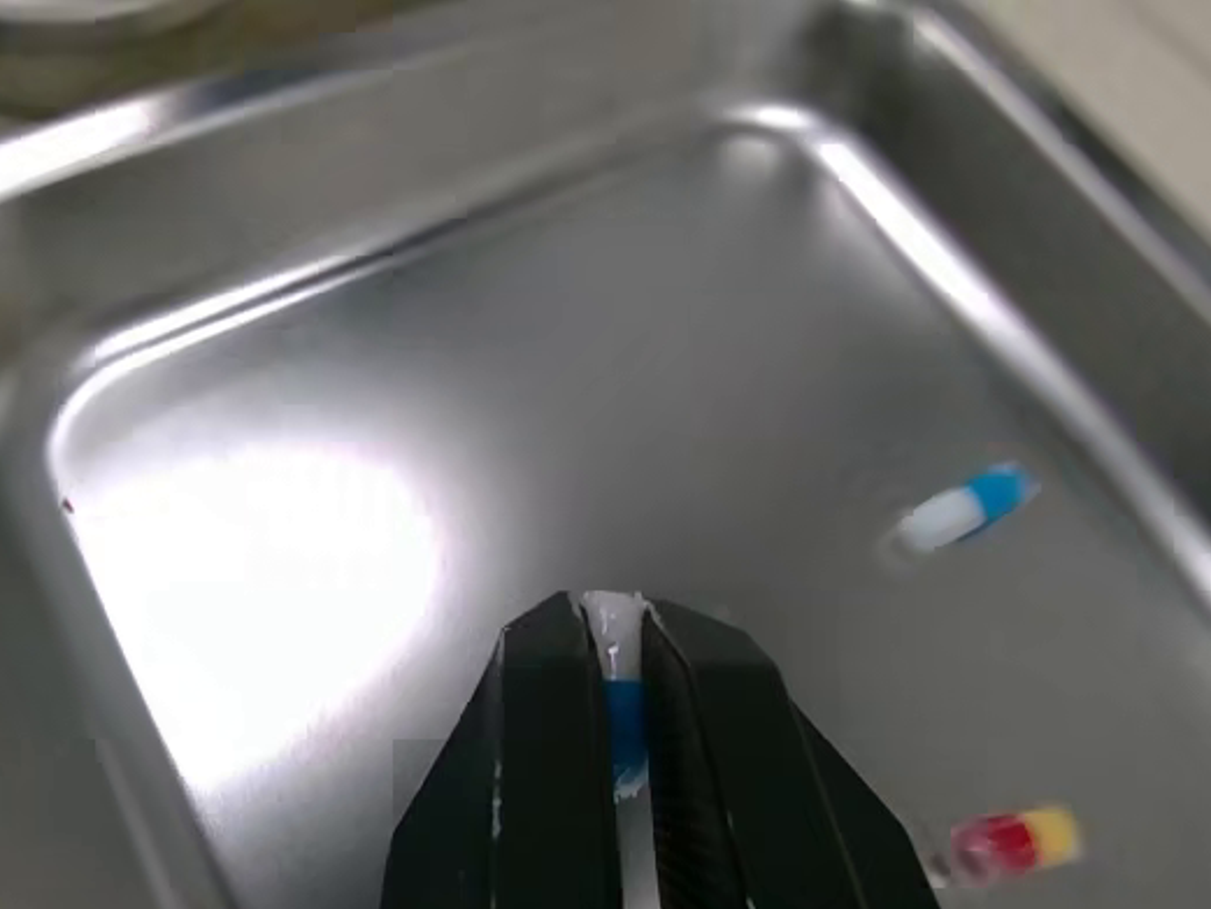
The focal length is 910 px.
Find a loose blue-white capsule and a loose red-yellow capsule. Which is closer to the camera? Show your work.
Loose blue-white capsule: at (961, 514), depth ≈ 14.8 cm
Loose red-yellow capsule: at (1019, 845), depth ≈ 12.7 cm
Compare the depths: 12.7 < 14.8
Closer: loose red-yellow capsule
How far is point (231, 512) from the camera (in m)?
0.141
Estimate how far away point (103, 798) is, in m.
0.119
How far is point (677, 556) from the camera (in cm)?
14.6
